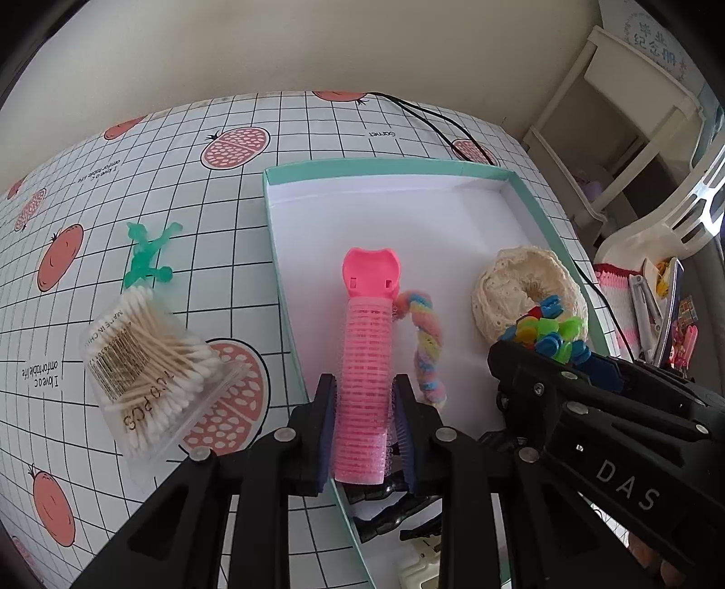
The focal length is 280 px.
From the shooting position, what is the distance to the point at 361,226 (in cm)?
18.7

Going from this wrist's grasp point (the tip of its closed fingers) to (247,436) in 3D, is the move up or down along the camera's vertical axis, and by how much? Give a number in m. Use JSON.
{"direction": "down", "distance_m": 0.031}

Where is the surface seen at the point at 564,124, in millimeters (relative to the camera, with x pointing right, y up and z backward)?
(373, 344, -319)

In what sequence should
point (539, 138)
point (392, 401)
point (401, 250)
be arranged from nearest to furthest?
point (392, 401) < point (401, 250) < point (539, 138)

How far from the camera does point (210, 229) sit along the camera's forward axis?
0.550 ft

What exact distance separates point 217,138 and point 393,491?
12.23 inches

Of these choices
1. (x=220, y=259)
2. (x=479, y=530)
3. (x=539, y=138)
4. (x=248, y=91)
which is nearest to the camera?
(x=479, y=530)

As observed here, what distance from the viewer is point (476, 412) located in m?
0.153

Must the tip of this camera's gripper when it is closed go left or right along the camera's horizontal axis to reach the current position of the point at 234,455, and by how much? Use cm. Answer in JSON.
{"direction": "left", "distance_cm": 3.9}

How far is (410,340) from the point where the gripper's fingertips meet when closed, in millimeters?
47

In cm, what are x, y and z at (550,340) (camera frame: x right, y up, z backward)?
(8.4, -1.3, -10.2)

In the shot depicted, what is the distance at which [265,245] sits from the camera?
0.561ft

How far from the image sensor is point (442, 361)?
0.531 ft

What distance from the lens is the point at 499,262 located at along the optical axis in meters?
0.174

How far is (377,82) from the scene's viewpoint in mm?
305

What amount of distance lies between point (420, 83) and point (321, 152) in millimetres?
256

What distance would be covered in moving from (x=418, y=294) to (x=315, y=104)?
0.268 m

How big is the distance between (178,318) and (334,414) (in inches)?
4.40

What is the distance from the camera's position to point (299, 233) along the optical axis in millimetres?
176

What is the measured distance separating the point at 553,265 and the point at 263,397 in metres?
0.194

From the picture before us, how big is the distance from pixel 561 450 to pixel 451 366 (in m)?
0.112

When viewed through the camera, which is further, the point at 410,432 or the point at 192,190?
the point at 192,190

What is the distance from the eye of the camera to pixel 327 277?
6.61 inches

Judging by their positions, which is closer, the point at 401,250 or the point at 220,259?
the point at 220,259

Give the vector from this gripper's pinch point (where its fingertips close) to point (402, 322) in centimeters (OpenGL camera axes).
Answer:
(2.5, 2.8, -3.5)

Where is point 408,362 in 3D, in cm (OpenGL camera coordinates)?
(2.7, -3.0, -15.7)

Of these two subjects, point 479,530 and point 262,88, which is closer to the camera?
point 479,530
